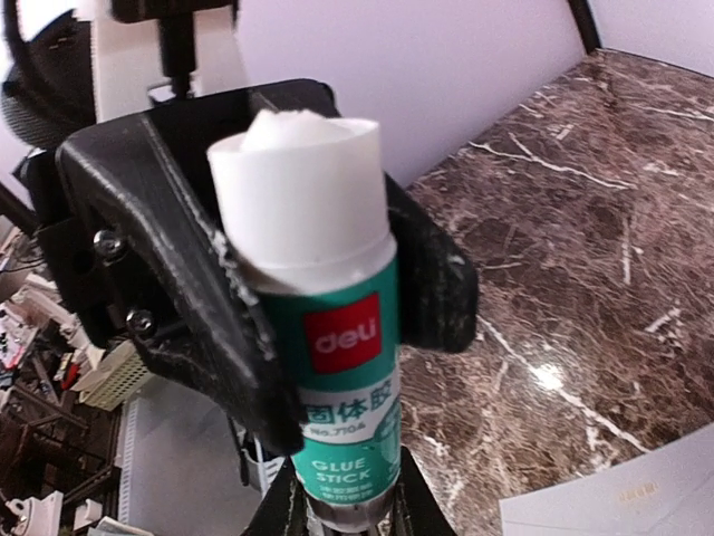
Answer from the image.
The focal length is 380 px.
more distant: the small white cap or the envelope	The envelope
the small white cap aperture needed	2.1cm
